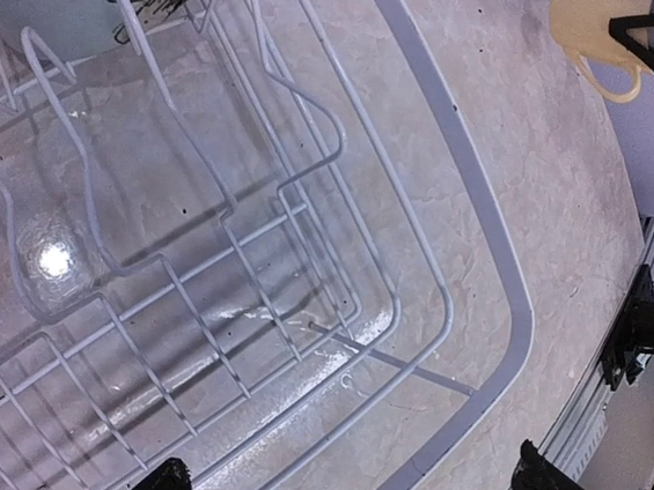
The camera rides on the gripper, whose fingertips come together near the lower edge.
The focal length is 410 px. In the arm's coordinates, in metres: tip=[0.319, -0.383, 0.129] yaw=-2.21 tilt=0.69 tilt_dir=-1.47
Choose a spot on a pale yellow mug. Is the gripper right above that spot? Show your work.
Pale yellow mug: at (578, 22)
Spot straight below the gripper: (224, 378)
Offset right in the picture ≈ 0.273 m
Offset up in the picture ≈ 0.270 m
Picture right, in the arm's axes = (cos(yaw), sin(yaw)) = (cos(-2.21), sin(-2.21)) = (-0.597, -0.803)
Picture up, in the arm's axes = (-sin(yaw), cos(yaw)) = (0.803, -0.597)
Move = offset right × picture right + offset up × picture up = 0.273 × (-0.597, -0.803) + 0.270 × (0.803, -0.597) = (0.054, -0.380) m
Target = tip + move = (0.319, -0.383) + (0.054, -0.380) = (0.373, -0.763) m
Length of the move = √(0.054² + (-0.380)²) = 0.384 m
Lined up (within 0.02 m)? 0.384 ≥ 0.02, so no
